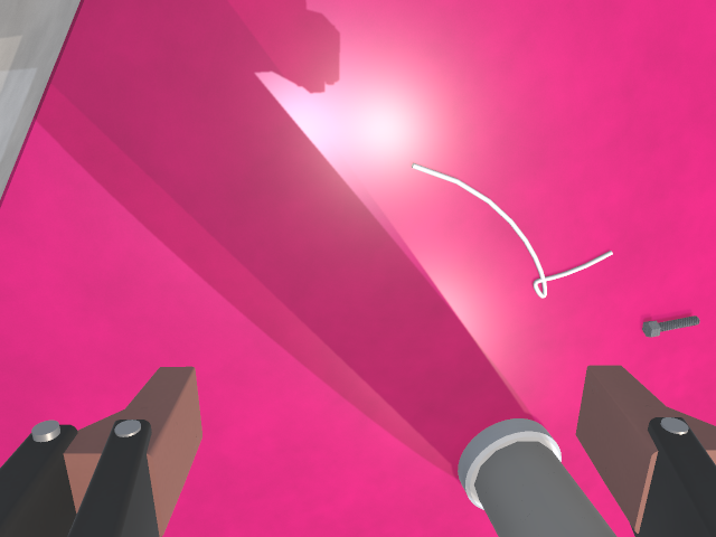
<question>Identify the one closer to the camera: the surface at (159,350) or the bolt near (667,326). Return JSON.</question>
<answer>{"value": "surface at (159,350)"}</answer>
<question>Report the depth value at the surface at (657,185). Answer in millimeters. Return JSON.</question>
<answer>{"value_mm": 421}</answer>
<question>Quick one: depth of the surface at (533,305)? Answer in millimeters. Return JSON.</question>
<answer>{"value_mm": 441}</answer>
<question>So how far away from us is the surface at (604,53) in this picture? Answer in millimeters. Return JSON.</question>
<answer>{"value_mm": 370}</answer>
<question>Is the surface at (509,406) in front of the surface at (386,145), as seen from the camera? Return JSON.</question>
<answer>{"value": false}</answer>
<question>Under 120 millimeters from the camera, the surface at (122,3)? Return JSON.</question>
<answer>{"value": false}</answer>
